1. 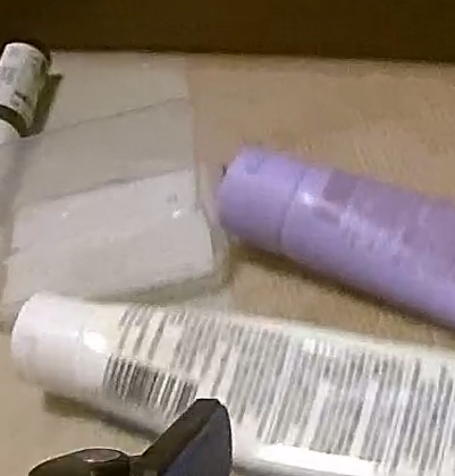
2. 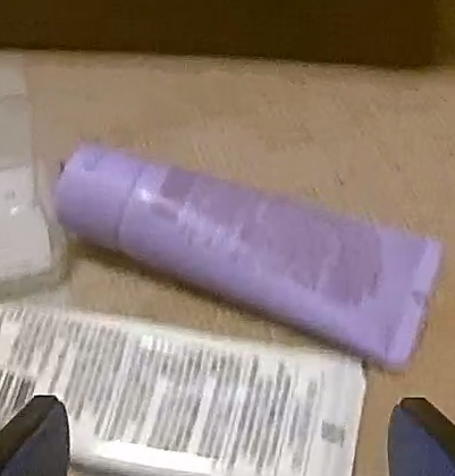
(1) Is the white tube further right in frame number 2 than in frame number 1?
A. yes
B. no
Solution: B
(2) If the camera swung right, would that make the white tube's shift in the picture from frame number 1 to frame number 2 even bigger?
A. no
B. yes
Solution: B
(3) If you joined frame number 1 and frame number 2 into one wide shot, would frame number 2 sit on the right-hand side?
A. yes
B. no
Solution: A
